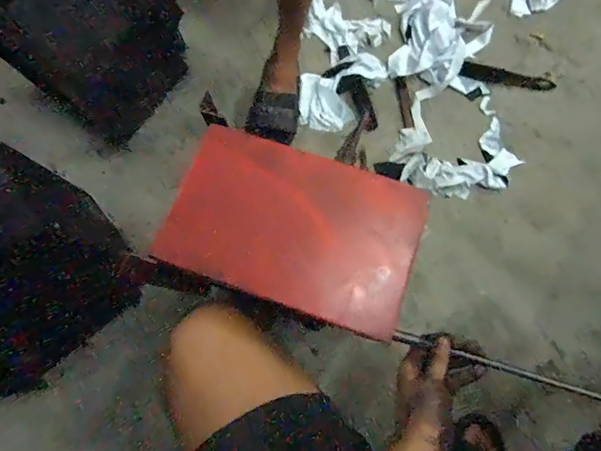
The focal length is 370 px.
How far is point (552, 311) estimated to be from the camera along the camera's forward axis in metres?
0.82

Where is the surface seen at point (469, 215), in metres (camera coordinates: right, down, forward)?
(0.396, -0.023, 0.874)

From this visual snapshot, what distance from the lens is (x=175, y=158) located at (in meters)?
1.01

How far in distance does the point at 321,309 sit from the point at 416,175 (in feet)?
1.74

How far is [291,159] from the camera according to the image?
477 mm

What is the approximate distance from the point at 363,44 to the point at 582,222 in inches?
27.31

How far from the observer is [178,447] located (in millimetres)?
425

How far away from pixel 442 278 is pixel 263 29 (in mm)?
841

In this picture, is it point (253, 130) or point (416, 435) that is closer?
point (416, 435)

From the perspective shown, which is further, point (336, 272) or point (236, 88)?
point (236, 88)

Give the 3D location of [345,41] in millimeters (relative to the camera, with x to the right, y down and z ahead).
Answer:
(120, -488, 988)

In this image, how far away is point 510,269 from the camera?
853mm

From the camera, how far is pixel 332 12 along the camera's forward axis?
40.10 inches

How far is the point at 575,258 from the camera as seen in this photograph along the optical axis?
86.7cm

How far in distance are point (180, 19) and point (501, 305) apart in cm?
104.1

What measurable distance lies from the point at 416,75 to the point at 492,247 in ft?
1.51

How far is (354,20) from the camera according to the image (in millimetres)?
1015

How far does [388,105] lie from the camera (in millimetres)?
931

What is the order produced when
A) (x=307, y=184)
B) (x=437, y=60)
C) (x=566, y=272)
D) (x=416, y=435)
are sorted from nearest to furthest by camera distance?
(x=416, y=435), (x=307, y=184), (x=566, y=272), (x=437, y=60)

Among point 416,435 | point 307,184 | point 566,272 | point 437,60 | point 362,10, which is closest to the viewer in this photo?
point 416,435

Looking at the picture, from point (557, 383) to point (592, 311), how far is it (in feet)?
1.63

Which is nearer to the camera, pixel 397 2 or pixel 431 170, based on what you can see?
pixel 431 170

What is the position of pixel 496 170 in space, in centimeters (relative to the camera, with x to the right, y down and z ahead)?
(45.6, -12.7, 86.7)
